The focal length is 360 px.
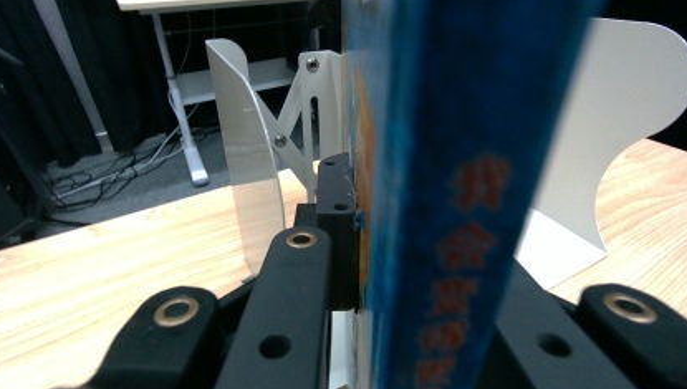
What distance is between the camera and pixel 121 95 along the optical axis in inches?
69.94

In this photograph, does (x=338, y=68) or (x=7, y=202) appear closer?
(x=338, y=68)

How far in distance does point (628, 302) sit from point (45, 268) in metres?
0.383

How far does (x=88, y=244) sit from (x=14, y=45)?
5.773 feet

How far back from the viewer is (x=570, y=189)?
12.22 inches

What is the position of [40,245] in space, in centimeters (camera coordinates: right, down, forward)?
(-27.5, 4.7, 32.1)

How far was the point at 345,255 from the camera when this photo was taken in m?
0.089

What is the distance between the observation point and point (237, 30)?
186.6cm

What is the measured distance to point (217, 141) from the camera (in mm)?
2024

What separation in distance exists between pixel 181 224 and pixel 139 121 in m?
1.846

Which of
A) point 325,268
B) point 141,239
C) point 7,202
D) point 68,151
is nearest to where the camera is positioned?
point 325,268

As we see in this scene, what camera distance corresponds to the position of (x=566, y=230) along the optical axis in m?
0.321

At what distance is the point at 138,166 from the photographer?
179.8cm

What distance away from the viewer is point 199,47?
182.0cm

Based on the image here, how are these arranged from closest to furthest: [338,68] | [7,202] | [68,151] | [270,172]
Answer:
[270,172]
[338,68]
[7,202]
[68,151]

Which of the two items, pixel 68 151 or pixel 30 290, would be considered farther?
pixel 68 151

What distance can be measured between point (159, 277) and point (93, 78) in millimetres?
1826

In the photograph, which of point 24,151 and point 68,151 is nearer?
point 24,151

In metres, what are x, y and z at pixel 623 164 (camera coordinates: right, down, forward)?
(0.329, -0.035, 0.421)

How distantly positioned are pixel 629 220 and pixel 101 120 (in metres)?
2.118

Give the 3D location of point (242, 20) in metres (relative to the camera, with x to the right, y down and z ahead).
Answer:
(-0.524, -0.901, 1.848)

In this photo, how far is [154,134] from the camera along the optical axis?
6.581 feet

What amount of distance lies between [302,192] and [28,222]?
4.432 ft
